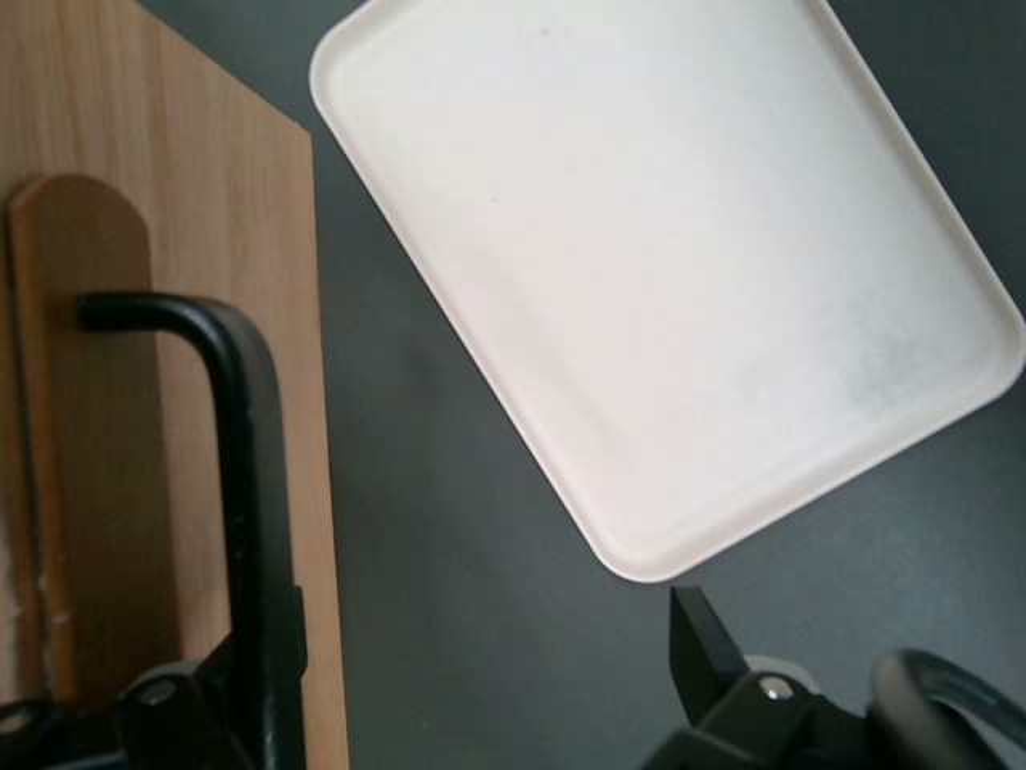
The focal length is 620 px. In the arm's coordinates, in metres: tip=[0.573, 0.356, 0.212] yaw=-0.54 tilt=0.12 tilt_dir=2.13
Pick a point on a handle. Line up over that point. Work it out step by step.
Handle: at (242, 482)
Going straight down, the gripper lands at: (546, 445)
Gap right in the image ≈ -0.034 m
Gap up in the image ≈ 0.040 m (measured parallel to the ground, though from here the point appears below the landing spot)
Image right, in the arm's axes = (cos(yaw), sin(yaw)) = (cos(-0.54), sin(-0.54)) = (0.858, -0.514)
Image up, in the arm's axes = (-sin(yaw), cos(yaw)) = (0.514, 0.858)
Move = gap right × image right + gap up × image up = -0.034 × (0.858, -0.514) + 0.040 × (0.514, 0.858) = (-0.009, 0.052) m
Target = tip + move = (0.573, 0.356) + (-0.009, 0.052) = (0.564, 0.408) m
Distance to move = √((-0.009)² + 0.052²) = 0.053 m
Lined up already (within 0.02 m)? 0.053 ≥ 0.02, so no
